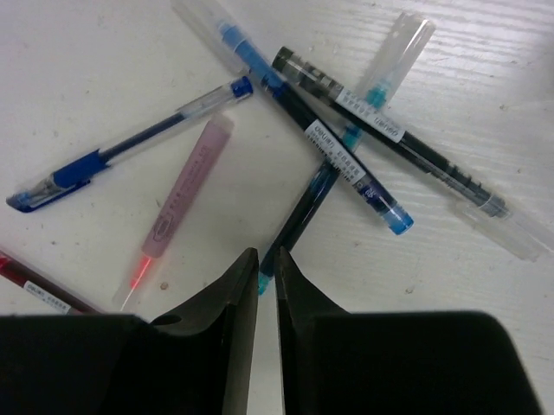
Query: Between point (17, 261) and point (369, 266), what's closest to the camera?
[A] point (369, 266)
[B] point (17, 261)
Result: [A] point (369, 266)
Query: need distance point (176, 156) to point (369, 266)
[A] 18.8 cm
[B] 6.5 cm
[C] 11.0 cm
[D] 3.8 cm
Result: [C] 11.0 cm
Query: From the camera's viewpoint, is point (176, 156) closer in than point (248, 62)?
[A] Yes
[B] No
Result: [B] No
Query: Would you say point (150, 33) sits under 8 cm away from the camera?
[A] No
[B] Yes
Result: [A] No
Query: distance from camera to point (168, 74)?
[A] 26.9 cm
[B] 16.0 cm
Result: [B] 16.0 cm
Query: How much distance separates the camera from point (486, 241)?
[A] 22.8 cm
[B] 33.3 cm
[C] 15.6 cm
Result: [C] 15.6 cm
